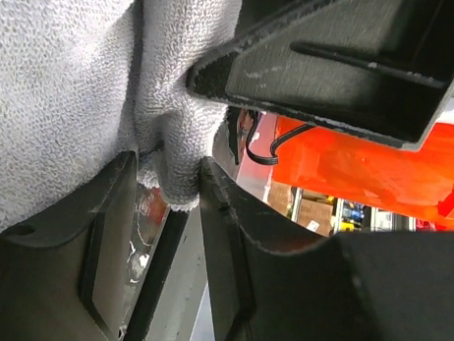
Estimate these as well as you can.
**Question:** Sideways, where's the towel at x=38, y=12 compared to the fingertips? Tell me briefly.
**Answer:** Around 1.1 inches to the left.

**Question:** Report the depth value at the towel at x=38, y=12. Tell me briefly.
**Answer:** The towel at x=38, y=12 sits about 3.5 inches away.

